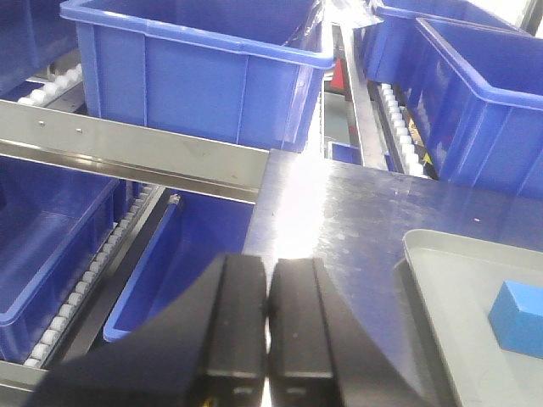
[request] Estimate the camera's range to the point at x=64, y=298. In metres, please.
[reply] 1.042
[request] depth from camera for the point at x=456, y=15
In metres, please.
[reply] 1.028
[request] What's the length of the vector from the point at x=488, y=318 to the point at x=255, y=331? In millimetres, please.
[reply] 303
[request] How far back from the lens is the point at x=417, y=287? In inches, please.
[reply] 13.1
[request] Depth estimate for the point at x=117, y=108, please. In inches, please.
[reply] 23.8
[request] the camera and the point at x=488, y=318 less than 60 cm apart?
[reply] Yes
